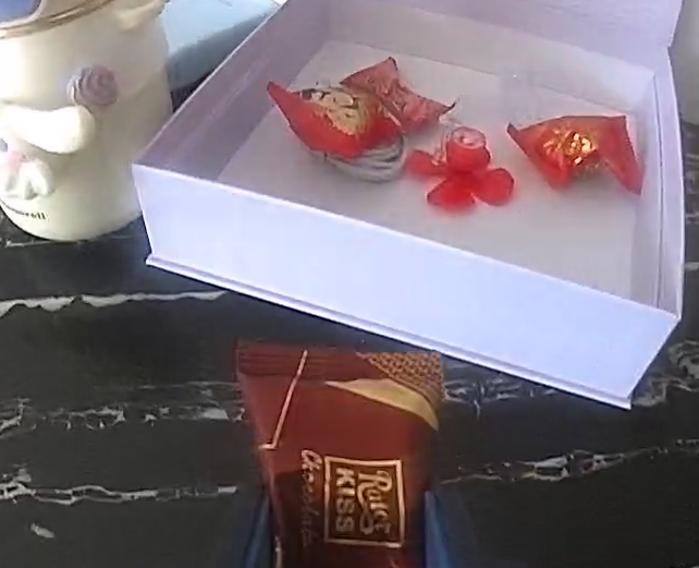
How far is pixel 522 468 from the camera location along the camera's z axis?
0.791ft

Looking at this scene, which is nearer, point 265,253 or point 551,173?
point 265,253

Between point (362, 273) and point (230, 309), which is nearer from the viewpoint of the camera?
point (362, 273)

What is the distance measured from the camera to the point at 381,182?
335 millimetres

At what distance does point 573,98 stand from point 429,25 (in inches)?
4.00

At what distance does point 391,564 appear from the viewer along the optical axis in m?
0.104

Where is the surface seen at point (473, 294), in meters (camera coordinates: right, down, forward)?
(0.046, 0.004, 0.245)

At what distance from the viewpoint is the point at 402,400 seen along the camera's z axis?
120 millimetres

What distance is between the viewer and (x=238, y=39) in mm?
402

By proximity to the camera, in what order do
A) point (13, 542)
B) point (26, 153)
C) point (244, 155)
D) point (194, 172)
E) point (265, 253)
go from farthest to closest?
point (244, 155), point (194, 172), point (265, 253), point (26, 153), point (13, 542)

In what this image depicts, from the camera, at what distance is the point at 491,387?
0.264 metres

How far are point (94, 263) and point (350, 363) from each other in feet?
0.704

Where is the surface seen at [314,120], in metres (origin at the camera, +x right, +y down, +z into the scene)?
(-0.016, -0.074, 0.296)

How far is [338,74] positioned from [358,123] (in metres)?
0.110

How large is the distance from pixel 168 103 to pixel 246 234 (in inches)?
3.22

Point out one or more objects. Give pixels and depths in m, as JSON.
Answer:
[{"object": "white cartoon kettle", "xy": [38, 77], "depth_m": 0.226}, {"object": "black marble table", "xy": [110, 425], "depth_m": 0.246}, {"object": "red flower clip", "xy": [464, 170], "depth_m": 0.332}, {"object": "open white box", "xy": [425, 285], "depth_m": 0.249}, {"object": "dark red chocolate packet", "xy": [344, 492], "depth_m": 0.110}]

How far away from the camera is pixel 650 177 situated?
1.053 ft

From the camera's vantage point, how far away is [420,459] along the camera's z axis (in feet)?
0.373
